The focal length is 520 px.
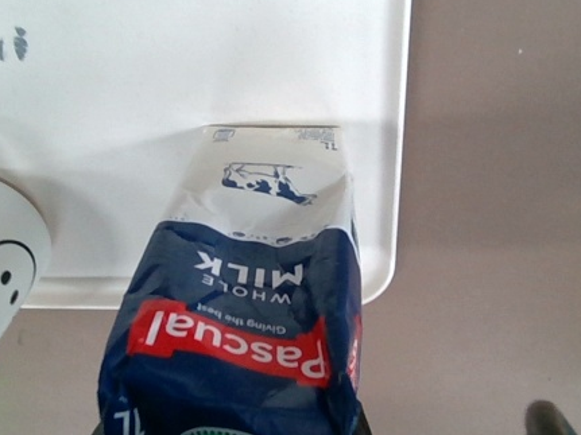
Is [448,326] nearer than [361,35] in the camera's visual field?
No

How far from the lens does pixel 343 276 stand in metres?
0.167

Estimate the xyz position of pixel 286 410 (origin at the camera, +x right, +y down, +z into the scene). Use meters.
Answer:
(-0.001, 0.046, 0.123)

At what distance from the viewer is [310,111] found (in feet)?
0.902

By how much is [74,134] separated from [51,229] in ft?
0.246

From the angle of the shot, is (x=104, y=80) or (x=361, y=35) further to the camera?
(x=104, y=80)

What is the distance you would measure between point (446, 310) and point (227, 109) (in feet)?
0.648

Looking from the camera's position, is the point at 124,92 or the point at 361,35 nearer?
the point at 361,35

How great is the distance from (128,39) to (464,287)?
24.9 cm

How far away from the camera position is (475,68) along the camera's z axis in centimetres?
26.3

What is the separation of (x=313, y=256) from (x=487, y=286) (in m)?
0.203

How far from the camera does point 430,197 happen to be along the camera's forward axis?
306 mm

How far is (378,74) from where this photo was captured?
0.261 m

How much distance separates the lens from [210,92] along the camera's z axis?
0.274m

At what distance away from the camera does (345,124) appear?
0.277 m

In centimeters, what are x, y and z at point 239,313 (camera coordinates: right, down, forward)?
(-1.5, 2.8, 14.9)

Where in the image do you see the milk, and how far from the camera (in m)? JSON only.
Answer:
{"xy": [241, 353], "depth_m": 0.135}

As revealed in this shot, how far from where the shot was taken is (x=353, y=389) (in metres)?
0.134

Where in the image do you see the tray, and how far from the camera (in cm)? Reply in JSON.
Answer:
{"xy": [174, 42], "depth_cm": 26.1}
